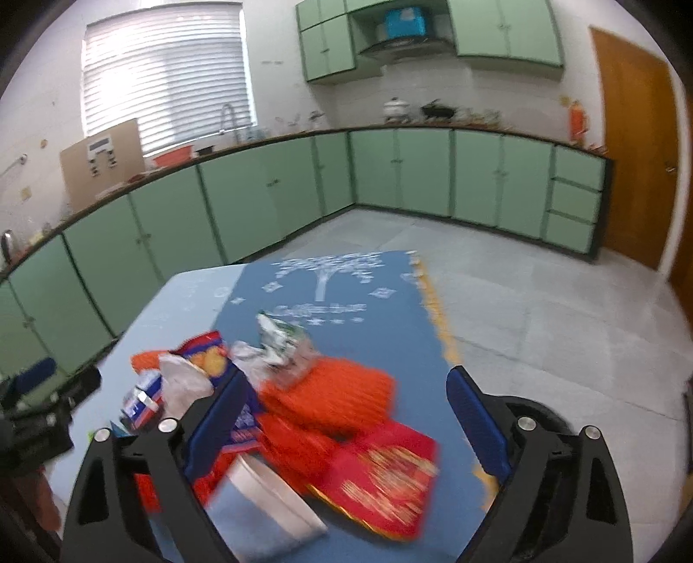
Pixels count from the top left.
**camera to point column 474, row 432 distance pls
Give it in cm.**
It's roughly 7.5 centimetres from the lens.

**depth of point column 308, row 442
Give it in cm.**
16.4 centimetres from the camera.

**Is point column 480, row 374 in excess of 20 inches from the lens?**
yes

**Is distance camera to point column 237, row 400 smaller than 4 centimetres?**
no

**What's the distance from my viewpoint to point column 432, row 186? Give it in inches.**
Close to 73.9 inches.

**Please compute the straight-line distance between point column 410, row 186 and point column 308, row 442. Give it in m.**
Roughly 2.151 metres in a straight line.

